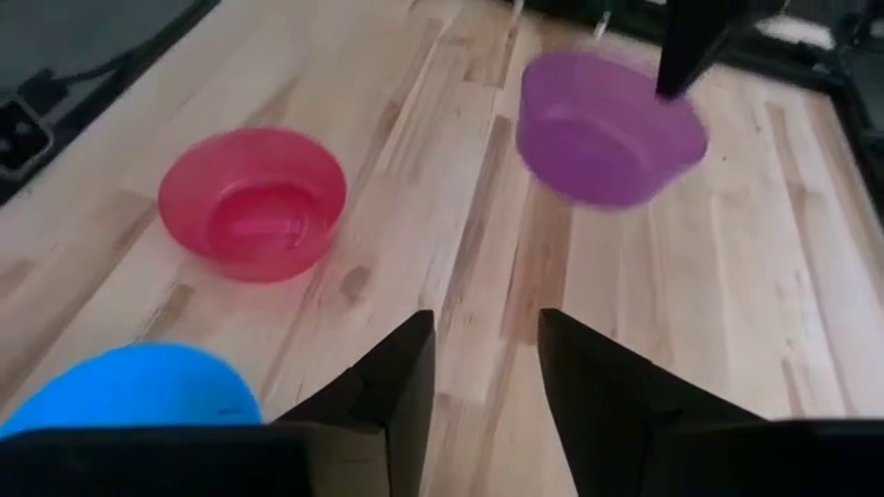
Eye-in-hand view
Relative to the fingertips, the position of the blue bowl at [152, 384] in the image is lower.
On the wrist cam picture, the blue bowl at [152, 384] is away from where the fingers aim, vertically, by 99 mm down.
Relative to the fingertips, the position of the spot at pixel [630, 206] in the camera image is higher.
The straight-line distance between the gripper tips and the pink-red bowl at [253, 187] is 299 mm.
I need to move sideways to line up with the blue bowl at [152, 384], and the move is 177 mm left.
